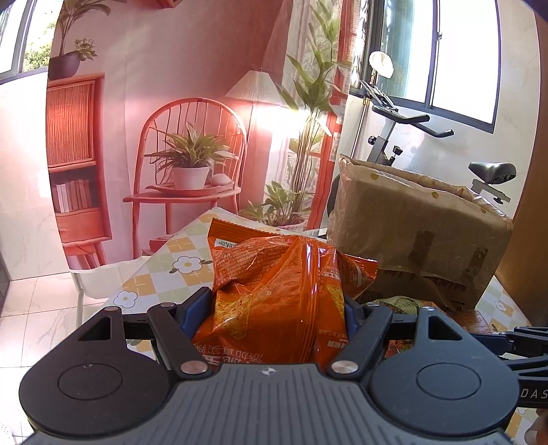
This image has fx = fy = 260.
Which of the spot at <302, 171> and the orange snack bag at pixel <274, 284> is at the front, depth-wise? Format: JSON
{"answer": "orange snack bag at pixel <274, 284>"}
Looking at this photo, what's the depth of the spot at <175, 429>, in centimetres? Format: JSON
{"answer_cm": 3.7}
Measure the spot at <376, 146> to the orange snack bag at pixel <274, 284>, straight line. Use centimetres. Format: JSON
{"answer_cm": 136.5}
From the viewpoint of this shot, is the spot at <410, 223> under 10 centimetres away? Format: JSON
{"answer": false}
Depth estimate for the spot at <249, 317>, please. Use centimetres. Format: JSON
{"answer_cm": 10.5}
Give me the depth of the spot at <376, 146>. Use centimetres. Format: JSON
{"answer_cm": 125.4}
